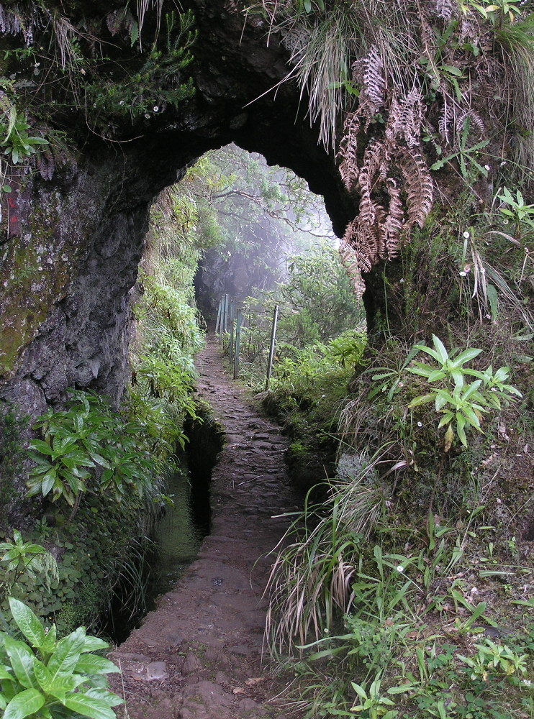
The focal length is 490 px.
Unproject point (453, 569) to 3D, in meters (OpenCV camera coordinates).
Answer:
(0.92, 1.04, 2.43)

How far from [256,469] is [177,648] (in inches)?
118

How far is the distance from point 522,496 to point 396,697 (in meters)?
1.16

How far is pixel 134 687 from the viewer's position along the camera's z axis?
256cm

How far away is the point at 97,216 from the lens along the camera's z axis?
3.65 m

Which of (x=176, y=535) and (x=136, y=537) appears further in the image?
(x=176, y=535)

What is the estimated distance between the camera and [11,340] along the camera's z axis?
3.09 meters

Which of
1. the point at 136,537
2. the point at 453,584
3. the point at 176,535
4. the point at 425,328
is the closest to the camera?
the point at 453,584

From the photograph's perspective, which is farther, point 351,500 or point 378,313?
point 378,313

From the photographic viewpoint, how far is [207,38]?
328cm

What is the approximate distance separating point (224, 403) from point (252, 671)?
584 cm

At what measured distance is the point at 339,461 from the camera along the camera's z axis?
315 cm

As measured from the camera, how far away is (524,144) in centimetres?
312

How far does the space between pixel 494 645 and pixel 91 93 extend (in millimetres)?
3829

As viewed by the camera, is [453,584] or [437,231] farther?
[437,231]

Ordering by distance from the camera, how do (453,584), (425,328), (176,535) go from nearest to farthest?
(453,584) < (425,328) < (176,535)

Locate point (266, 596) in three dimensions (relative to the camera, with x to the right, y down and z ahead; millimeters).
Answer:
(-3, 1673, 3486)

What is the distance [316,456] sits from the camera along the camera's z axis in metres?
5.38

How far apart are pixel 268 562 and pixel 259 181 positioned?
44.2 feet

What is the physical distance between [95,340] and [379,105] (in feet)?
9.52

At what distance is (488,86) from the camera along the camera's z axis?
10.1ft

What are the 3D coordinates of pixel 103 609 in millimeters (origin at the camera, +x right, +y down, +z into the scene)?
(-1236, 1887, 3729)

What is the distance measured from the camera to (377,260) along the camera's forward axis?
316cm
